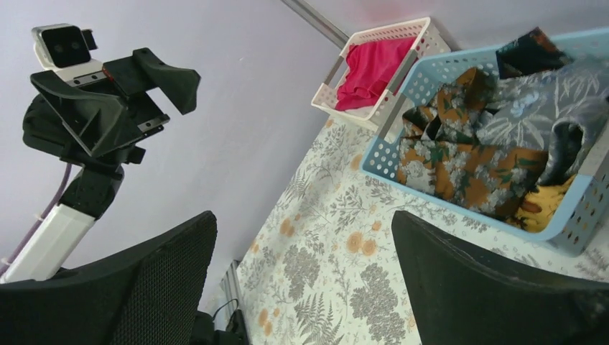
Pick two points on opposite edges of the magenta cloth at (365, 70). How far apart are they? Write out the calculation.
True span ≈ 17.7 cm
Opposite edges: (341, 110), (385, 40)
Apparent span = √((385 - 341)² + (110 - 40)²) = 83 px
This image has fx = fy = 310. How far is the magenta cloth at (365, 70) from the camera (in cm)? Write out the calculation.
Depth = focal length × true span / apparent span = 310 × 17.7 / 83 = 66.1 cm
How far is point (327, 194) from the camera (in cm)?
70.0
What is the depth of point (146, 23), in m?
0.70
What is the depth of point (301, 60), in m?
0.85
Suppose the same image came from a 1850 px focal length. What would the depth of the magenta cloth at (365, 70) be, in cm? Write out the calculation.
Depth = focal length × true span / apparent span = 1850 × 17.7 / 83 = 394.5 cm
